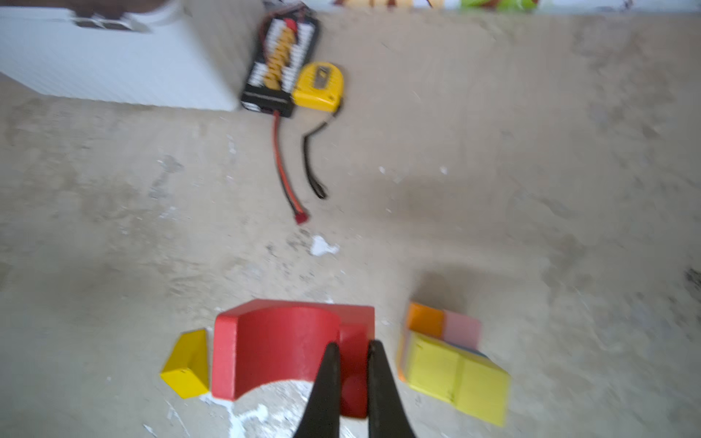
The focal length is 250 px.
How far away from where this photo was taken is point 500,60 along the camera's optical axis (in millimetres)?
320

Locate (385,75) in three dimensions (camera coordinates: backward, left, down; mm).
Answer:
(-328, -47, -178)

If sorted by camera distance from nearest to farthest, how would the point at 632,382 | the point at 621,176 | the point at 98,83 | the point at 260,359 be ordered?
the point at 260,359
the point at 632,382
the point at 621,176
the point at 98,83

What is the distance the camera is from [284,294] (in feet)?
0.881

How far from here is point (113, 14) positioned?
197mm

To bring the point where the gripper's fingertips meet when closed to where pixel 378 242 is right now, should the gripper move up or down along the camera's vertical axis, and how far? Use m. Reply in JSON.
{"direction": "up", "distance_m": 0.024}

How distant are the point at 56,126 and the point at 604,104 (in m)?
0.722

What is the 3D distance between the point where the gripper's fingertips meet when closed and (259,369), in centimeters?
3.8

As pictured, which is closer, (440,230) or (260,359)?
(260,359)

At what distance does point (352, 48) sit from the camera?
34.3 cm

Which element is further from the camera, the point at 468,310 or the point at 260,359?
the point at 468,310

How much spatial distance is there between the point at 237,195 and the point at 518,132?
34.5 centimetres

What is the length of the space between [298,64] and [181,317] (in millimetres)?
317

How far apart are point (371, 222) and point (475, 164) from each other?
13.8cm

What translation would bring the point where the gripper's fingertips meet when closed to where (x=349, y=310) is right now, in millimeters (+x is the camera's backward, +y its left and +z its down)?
(-12, -1, -13)

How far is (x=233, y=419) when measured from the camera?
24.3 centimetres

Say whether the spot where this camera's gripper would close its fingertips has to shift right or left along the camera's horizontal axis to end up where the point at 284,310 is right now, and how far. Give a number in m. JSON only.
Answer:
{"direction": "left", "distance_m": 0.027}

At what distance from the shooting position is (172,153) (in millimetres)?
323

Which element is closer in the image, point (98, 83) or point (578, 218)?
point (578, 218)

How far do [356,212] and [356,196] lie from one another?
0.059ft

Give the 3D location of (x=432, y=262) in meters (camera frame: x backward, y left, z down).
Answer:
(-0.264, -0.088, 0.045)

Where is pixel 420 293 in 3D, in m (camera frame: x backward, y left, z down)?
(-0.258, -0.074, 0.074)

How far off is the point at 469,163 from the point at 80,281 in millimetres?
476

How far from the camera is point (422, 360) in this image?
0.540 ft

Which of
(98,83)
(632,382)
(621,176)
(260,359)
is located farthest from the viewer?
(98,83)

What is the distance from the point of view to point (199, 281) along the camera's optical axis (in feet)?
0.916

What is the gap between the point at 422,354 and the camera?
165 mm
